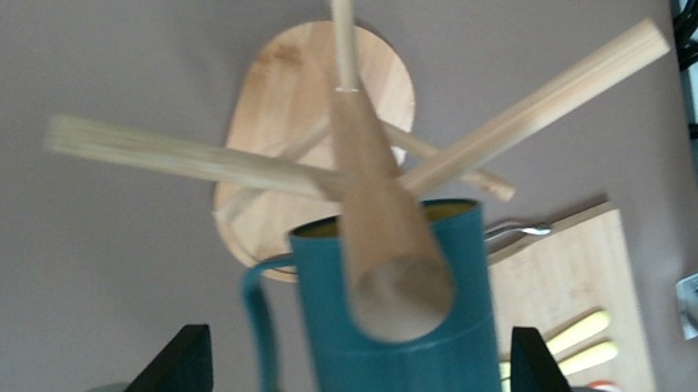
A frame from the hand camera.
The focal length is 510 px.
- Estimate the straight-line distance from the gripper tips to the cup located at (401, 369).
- 0.032m.
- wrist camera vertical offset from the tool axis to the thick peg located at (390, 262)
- Up: 0.045m.
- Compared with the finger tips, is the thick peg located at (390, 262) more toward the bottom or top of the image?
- Top.
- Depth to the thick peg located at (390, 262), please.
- 0.111m.
